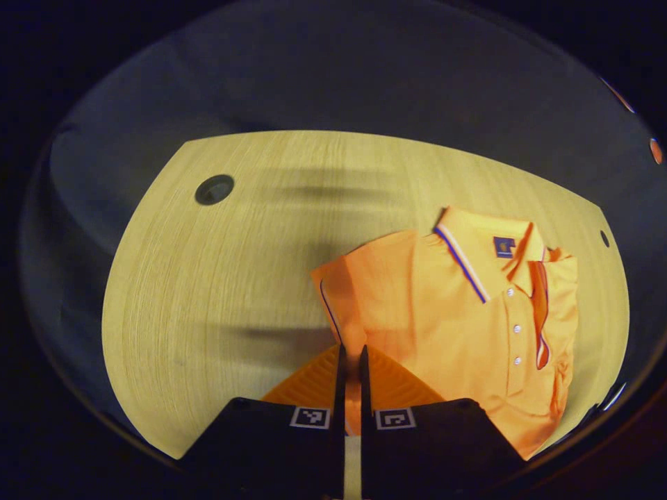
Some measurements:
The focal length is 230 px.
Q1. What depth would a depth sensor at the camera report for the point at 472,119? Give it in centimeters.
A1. 23.2

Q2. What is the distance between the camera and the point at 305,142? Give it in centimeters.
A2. 30.0

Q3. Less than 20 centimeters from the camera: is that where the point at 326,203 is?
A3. no

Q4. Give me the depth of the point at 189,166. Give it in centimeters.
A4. 28.0

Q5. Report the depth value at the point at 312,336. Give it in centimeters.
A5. 17.7

